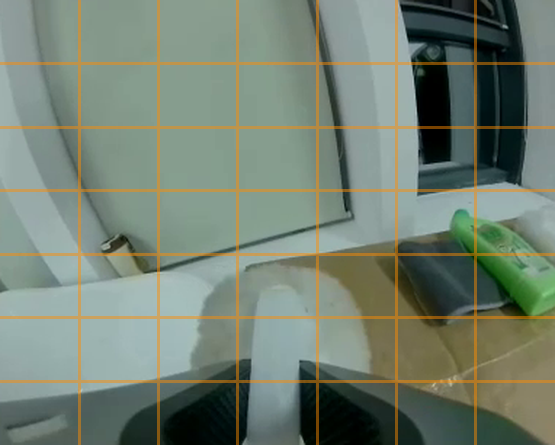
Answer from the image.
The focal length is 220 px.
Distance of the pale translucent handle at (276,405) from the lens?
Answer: 0.078m.
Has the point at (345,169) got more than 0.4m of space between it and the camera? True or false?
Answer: True.
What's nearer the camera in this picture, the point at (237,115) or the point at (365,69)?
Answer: The point at (365,69).
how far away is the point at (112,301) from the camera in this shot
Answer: 0.505m.
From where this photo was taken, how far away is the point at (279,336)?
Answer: 0.098m.
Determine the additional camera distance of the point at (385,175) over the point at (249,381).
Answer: 0.359m.
